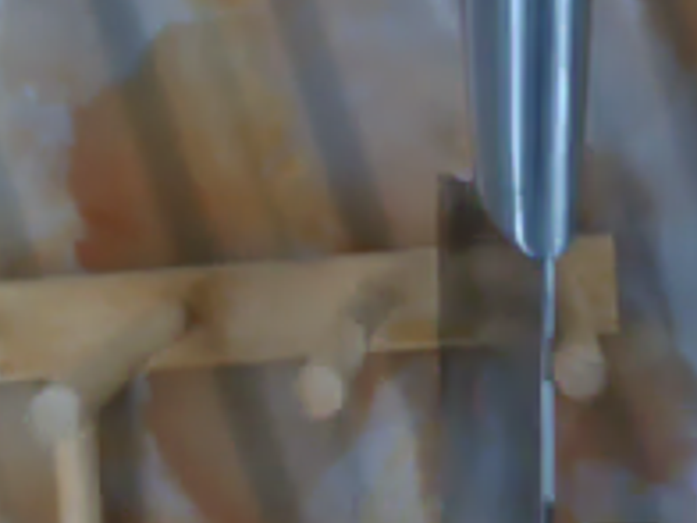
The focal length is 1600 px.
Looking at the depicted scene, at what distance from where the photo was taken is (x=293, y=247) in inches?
14.89

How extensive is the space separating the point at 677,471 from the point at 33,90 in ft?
0.57

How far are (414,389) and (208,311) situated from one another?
0.169 ft

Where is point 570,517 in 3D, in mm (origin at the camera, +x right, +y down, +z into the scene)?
(52, 60, 378)

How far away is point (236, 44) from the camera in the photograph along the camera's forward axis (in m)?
0.37

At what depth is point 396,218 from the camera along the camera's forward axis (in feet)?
1.23

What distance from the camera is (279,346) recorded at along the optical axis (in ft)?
1.20

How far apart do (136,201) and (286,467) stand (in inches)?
2.81

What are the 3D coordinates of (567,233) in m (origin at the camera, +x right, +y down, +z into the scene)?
(0.038, -0.005, 0.280)

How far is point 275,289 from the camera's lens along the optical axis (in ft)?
1.20

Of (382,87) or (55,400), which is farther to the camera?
(382,87)

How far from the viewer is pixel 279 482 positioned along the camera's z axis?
385 mm

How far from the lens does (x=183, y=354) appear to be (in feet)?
1.21

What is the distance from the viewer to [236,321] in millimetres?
367

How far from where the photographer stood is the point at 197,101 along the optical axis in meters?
0.38

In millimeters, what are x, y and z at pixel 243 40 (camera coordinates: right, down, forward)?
(-24, -51, 373)

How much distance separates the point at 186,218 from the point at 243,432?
5.2 cm

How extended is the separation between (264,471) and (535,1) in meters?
0.16

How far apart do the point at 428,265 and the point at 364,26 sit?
0.188ft
